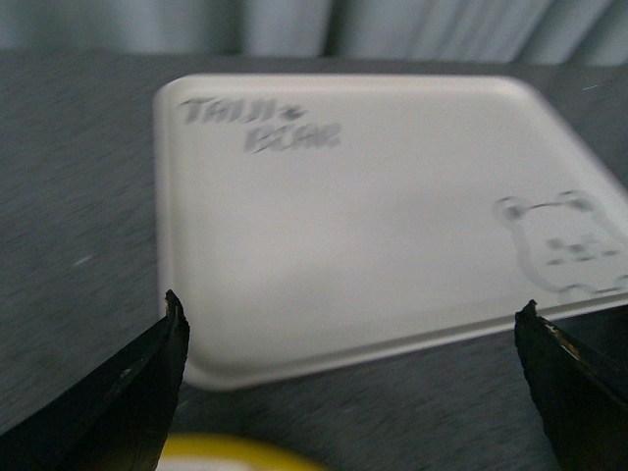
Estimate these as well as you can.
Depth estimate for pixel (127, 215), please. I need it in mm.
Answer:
About 256 mm from the camera.
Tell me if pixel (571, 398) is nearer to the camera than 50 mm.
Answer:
No
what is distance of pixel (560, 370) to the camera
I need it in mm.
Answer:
Roughly 83 mm from the viewpoint.
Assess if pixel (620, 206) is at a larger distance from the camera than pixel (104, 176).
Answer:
Yes
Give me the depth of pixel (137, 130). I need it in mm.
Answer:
Roughly 308 mm.
